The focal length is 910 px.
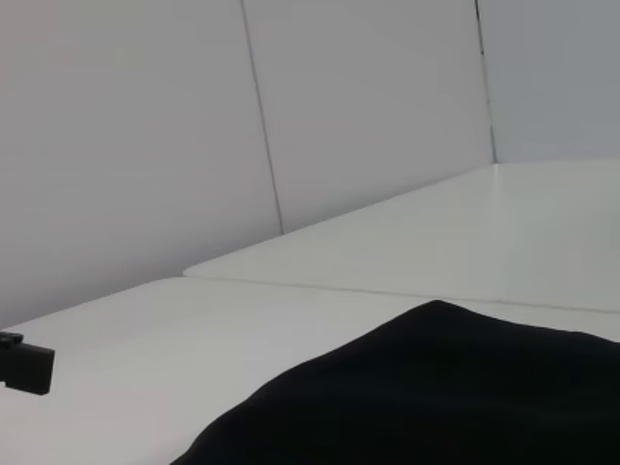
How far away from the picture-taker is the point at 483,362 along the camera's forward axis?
1.764 feet

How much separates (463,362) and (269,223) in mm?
599

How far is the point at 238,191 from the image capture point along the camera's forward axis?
108.5 centimetres

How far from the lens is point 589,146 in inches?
47.81

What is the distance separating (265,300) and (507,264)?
0.21m

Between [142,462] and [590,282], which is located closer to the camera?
[142,462]

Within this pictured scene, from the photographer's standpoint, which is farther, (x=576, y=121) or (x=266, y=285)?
(x=576, y=121)

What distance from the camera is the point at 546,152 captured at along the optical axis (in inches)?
49.89

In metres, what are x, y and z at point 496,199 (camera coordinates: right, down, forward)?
(0.221, -0.039, 1.076)

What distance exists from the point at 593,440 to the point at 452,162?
0.90m

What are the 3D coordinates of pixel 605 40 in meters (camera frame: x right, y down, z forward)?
(0.376, -0.244, 1.151)

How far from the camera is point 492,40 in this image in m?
1.28

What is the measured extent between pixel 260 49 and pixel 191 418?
647 millimetres

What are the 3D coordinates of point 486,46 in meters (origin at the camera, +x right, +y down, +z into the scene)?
(0.250, -0.265, 1.290)

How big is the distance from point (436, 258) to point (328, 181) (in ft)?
1.18

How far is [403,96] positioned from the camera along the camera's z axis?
4.020 feet

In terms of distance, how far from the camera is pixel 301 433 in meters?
0.48

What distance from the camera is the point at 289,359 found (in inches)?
23.91

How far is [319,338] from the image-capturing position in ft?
2.11

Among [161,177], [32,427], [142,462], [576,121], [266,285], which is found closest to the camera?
[142,462]

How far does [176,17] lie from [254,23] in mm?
107

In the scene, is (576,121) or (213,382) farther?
(576,121)

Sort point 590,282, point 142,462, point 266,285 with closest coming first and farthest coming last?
point 142,462 → point 590,282 → point 266,285
